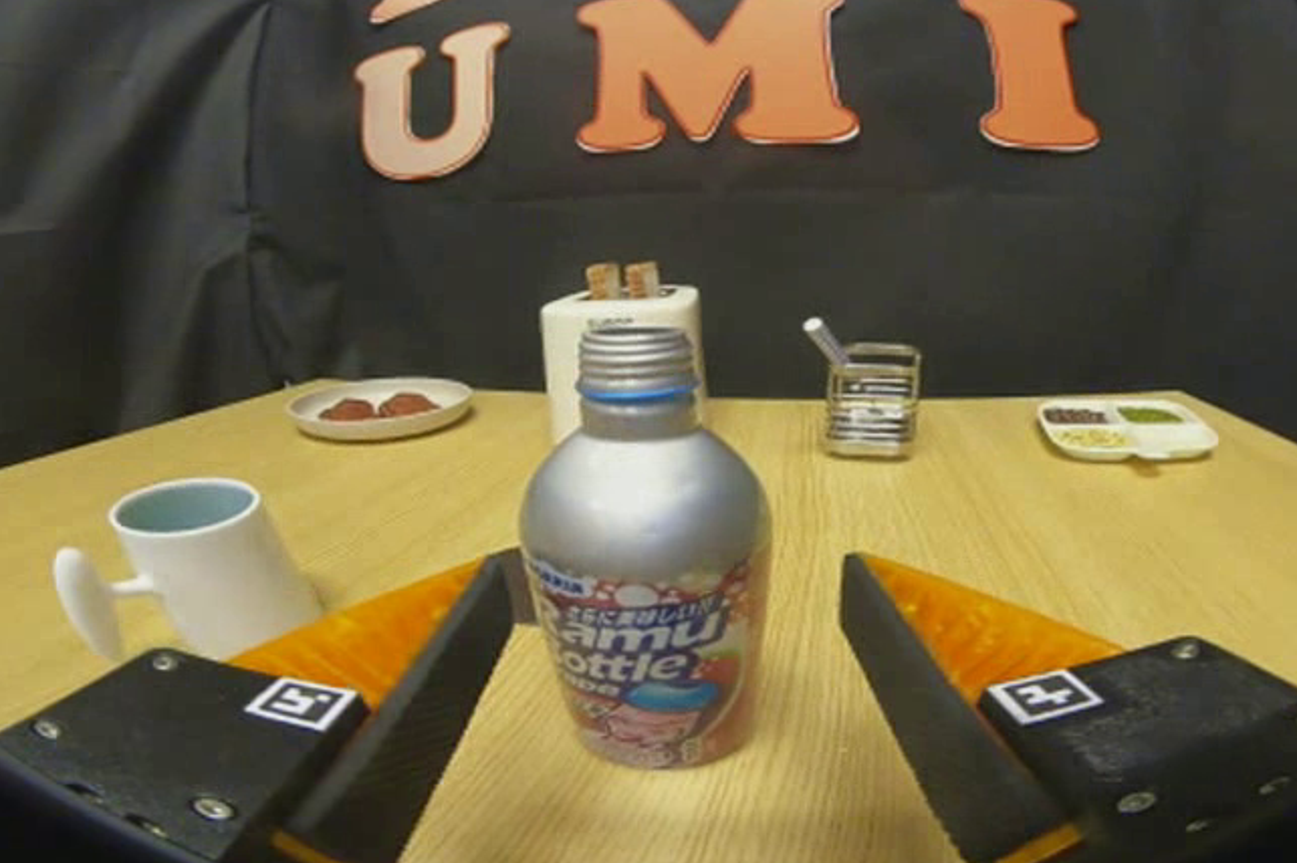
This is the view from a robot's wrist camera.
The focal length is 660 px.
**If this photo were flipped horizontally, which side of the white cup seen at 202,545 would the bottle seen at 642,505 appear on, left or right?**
Left

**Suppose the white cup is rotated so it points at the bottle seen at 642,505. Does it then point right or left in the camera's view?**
Right

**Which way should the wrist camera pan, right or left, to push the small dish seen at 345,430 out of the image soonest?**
Right

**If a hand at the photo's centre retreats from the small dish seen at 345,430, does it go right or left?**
Right

